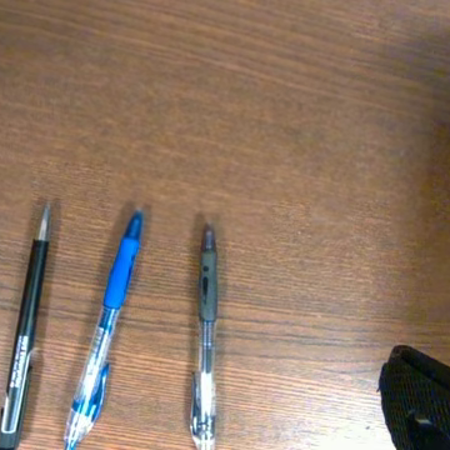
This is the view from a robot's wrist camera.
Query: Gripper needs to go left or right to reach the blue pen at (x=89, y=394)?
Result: left
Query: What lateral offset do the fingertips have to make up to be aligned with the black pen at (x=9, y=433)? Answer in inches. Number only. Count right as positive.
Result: -3.9
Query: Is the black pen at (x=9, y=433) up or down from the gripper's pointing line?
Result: down
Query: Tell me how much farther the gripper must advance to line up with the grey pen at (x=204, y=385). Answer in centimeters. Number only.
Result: 10.0
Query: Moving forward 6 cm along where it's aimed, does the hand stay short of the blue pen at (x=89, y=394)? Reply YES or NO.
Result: YES.
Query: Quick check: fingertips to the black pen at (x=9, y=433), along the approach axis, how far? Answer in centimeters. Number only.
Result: 7.7
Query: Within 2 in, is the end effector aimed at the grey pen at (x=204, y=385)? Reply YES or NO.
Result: NO.
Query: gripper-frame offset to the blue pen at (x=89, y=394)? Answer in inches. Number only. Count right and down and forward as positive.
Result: [-2.3, 4.4, 3.6]
